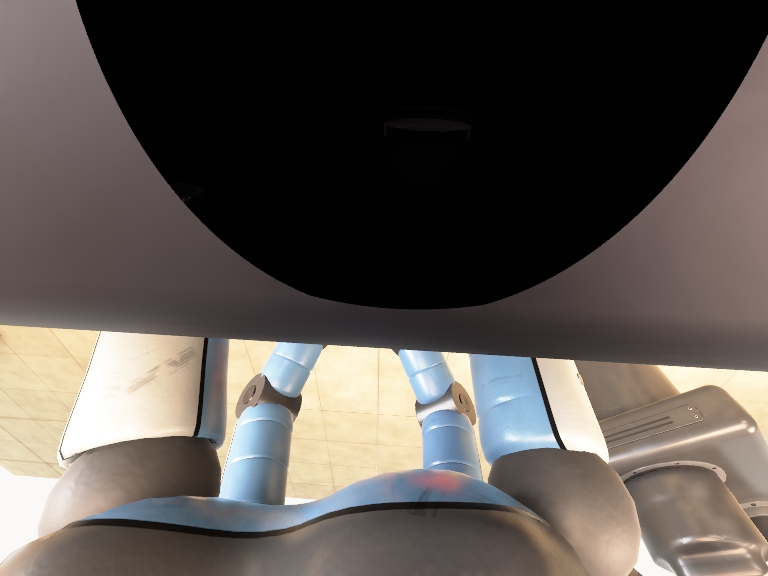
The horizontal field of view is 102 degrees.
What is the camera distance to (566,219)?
0.061m

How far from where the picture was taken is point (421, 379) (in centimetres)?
12.3

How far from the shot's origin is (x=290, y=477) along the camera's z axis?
8.188 feet

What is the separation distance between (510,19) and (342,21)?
0.381 ft

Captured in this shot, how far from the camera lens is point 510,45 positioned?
0.726 feet

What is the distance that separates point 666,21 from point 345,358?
161.3 centimetres

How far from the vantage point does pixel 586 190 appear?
0.076 meters

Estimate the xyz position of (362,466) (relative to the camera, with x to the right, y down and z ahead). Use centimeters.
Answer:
(-16.0, 132.7, 231.3)

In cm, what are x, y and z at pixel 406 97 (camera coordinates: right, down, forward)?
(1.7, -14.7, 24.1)

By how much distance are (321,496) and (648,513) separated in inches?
110.16

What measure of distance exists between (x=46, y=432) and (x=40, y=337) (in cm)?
120.5

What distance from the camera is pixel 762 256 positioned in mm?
16

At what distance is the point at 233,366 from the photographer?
1734mm

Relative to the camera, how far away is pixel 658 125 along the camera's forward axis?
13.2 cm

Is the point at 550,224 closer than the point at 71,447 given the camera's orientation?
No

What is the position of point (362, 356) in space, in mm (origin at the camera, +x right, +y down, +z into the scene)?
(-112, 357, 1620)

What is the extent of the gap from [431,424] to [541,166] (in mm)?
93

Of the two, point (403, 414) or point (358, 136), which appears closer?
point (358, 136)

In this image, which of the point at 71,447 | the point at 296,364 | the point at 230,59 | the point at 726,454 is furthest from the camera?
the point at 726,454

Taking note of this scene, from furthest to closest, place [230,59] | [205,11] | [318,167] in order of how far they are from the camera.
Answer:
1. [230,59]
2. [205,11]
3. [318,167]

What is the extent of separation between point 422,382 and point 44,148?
0.395 feet

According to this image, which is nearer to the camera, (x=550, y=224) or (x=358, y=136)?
(x=550, y=224)

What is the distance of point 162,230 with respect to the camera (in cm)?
1.7
